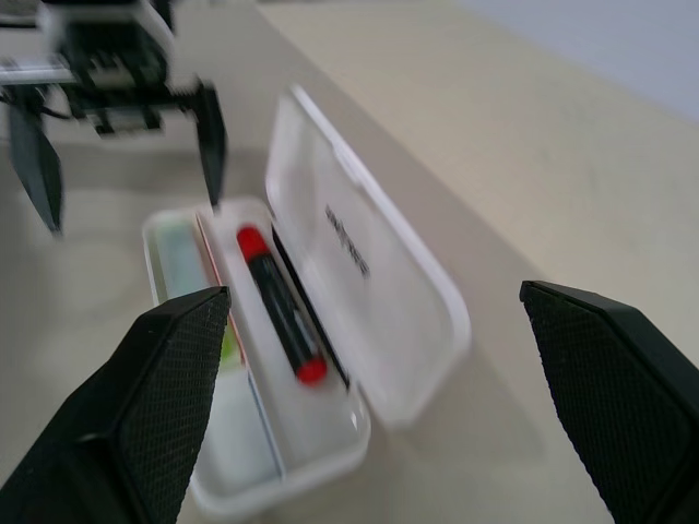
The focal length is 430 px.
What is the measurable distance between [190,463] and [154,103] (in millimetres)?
217

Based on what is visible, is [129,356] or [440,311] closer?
[129,356]

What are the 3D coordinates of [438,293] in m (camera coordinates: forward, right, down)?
(0.161, 0.036, 0.013)

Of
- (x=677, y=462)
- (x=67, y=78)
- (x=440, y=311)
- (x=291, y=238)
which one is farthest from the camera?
(x=291, y=238)

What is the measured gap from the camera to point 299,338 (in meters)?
0.244

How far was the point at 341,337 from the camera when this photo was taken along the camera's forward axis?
246 millimetres

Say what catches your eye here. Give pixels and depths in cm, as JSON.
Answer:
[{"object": "open case", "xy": [295, 326], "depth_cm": 24.9}]

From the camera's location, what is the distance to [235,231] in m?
0.307

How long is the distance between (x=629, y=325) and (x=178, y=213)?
28.7cm

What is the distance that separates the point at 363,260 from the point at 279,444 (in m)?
0.100

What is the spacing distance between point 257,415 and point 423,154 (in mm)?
289

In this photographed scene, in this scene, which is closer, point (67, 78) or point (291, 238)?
point (67, 78)

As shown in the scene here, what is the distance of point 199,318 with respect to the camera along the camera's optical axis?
0.276 ft

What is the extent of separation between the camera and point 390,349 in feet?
0.660

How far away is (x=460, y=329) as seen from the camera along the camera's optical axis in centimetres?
15.6

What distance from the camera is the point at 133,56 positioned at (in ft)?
0.684

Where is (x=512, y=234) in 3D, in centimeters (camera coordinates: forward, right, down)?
(34.2, 13.5, -2.0)

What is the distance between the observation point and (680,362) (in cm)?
6.3
